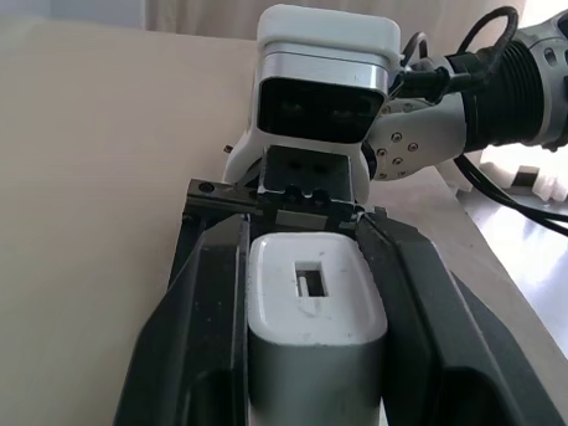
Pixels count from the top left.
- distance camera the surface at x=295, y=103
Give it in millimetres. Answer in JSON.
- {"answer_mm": 173}
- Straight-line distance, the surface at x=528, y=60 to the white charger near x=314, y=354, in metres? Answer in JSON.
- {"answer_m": 0.258}
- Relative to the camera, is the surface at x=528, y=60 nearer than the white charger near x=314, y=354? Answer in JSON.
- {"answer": false}
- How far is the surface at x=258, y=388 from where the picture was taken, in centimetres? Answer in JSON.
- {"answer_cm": 7.4}
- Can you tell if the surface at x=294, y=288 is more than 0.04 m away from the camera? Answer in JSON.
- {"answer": true}
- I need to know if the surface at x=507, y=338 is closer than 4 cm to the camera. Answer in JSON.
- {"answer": false}
